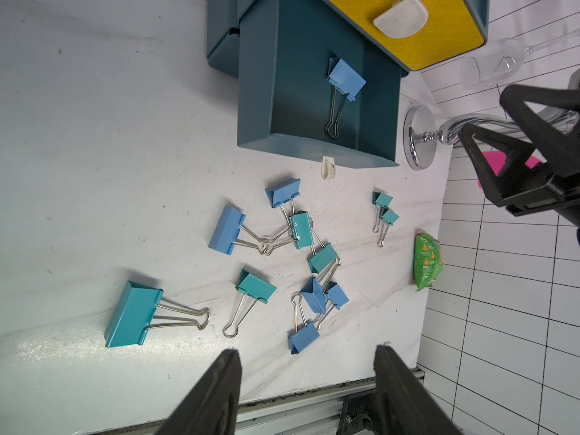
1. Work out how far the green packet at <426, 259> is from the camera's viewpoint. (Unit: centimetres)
That's 63.8 centimetres.
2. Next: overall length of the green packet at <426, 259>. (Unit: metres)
I'd guess 0.138 metres.
